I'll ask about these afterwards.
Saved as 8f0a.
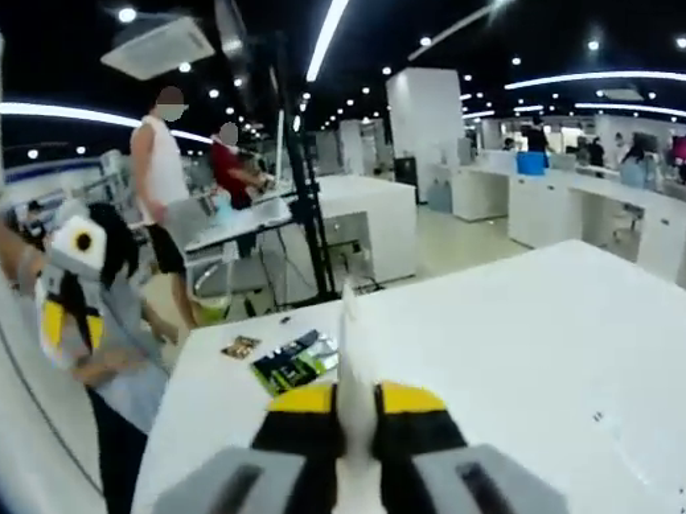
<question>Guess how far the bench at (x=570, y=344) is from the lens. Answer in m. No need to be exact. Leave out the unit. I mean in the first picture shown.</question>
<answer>0.32</answer>
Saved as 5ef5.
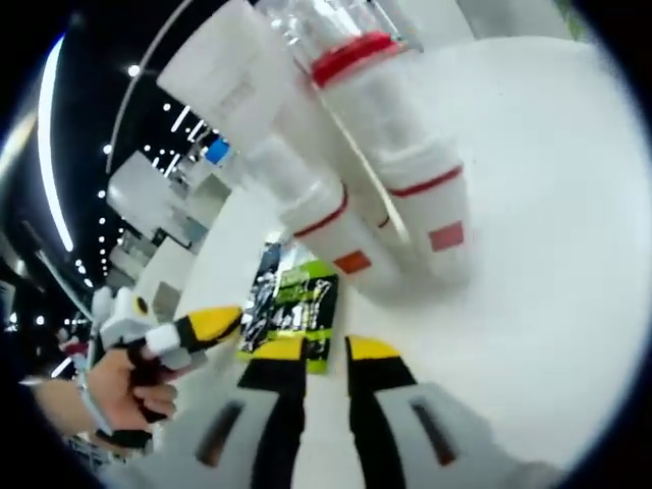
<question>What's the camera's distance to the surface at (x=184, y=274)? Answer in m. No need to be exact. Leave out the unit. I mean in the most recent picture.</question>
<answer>1.58</answer>
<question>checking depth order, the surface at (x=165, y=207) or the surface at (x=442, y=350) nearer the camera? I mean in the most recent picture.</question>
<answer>surface at (x=442, y=350)</answer>
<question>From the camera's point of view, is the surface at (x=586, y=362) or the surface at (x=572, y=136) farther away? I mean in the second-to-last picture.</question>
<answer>surface at (x=572, y=136)</answer>
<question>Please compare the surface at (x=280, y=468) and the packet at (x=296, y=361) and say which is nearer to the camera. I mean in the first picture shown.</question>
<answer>surface at (x=280, y=468)</answer>
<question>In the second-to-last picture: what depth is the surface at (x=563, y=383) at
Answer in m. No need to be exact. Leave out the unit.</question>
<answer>0.26</answer>
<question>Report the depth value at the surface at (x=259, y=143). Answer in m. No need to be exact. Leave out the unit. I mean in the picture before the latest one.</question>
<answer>4.70</answer>
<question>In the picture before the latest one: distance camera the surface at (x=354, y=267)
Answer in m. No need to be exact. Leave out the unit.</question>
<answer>2.32</answer>
